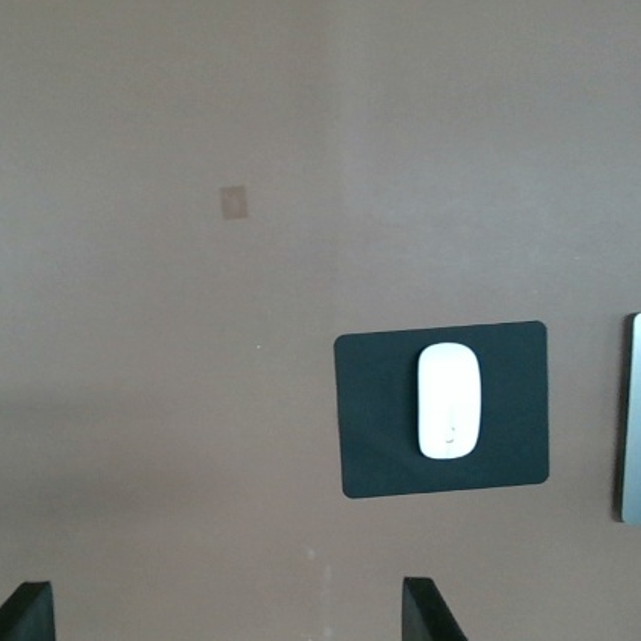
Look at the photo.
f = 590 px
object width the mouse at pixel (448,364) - 6 cm
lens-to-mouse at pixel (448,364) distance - 56 cm
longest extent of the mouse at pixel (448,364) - 11 cm
